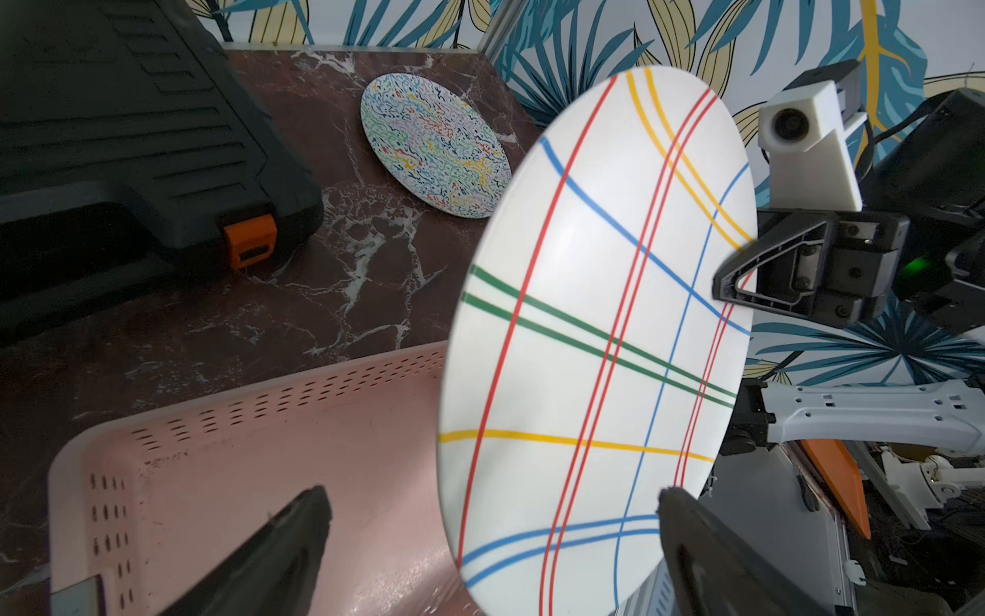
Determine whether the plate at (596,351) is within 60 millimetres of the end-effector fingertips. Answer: No.
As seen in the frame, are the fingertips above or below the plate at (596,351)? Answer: Below.
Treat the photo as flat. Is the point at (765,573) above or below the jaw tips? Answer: Below.
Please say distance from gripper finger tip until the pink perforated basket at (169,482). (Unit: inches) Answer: About 11.0 inches.
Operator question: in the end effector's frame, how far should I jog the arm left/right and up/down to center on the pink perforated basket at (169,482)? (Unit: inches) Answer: Left: 8.9 inches, down: 4.9 inches.
